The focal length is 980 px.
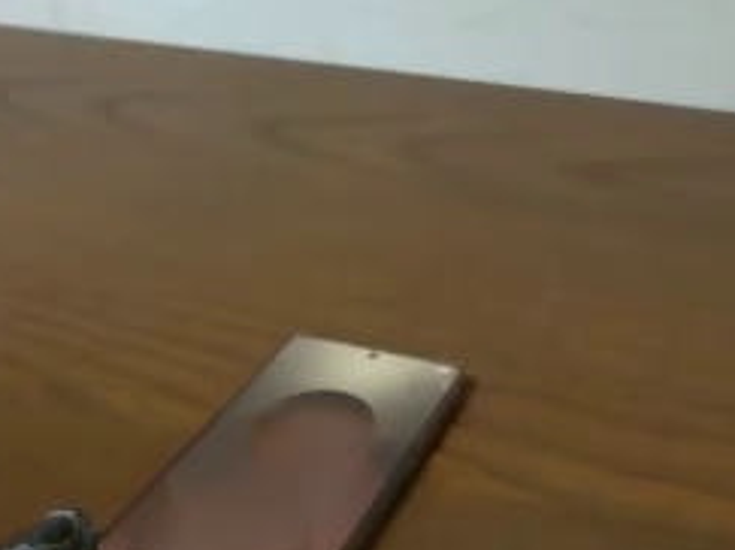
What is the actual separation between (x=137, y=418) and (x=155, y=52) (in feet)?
1.280

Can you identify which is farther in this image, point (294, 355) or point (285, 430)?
point (294, 355)

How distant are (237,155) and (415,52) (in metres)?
0.147

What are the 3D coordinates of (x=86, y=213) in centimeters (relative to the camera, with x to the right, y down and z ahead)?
(-13.5, -3.2, 52.8)

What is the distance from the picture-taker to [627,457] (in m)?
0.339

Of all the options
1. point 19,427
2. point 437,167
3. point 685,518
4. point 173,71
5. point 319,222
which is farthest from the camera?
point 173,71

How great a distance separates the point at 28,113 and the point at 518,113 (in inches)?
11.59

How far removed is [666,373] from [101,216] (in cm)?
29.7

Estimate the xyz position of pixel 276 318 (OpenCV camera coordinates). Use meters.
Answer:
(-0.036, 0.018, 0.434)

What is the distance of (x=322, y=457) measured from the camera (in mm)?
352

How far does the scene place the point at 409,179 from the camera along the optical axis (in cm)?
53.1

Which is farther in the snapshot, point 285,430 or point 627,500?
point 285,430

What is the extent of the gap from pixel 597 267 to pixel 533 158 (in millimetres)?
116

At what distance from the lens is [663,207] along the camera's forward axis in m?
0.483

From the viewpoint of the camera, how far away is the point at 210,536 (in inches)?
12.95

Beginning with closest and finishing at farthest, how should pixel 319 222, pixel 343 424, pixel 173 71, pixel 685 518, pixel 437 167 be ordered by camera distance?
pixel 685 518 < pixel 343 424 < pixel 319 222 < pixel 437 167 < pixel 173 71

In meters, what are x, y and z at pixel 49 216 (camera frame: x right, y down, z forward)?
(-0.153, -0.030, 0.531)

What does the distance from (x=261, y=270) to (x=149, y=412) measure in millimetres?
99

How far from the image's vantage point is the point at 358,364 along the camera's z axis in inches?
15.06

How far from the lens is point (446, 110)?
0.605 meters

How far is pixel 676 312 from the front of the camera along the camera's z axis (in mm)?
407

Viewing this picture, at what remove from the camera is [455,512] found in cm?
32.9

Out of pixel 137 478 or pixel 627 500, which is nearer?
pixel 627 500
